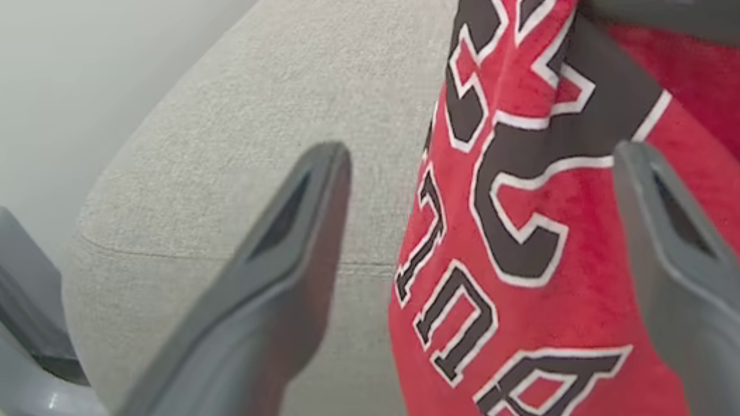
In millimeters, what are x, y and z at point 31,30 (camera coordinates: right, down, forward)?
(-327, -176, 721)

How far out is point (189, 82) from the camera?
54.1 cm

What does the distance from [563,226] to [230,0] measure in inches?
36.54

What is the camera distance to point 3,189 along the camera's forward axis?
708 millimetres

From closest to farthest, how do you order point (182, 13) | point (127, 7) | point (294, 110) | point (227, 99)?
point (294, 110), point (227, 99), point (127, 7), point (182, 13)

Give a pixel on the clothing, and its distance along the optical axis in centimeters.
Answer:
[560, 332], 18.7 centimeters

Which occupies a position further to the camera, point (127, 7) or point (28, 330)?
point (127, 7)

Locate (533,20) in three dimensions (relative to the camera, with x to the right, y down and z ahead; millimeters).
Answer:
(38, -44, 155)

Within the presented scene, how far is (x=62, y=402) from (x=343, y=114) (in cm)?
46.9

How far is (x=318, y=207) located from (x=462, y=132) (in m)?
0.10

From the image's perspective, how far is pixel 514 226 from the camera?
0.18 metres

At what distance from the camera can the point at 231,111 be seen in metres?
0.46

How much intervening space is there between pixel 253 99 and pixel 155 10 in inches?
19.25

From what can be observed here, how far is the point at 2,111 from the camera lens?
701 millimetres

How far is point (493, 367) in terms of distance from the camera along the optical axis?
0.20 m

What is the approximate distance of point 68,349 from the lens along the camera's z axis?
75.6 centimetres

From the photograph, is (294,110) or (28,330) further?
(28,330)

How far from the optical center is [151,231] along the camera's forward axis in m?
0.42
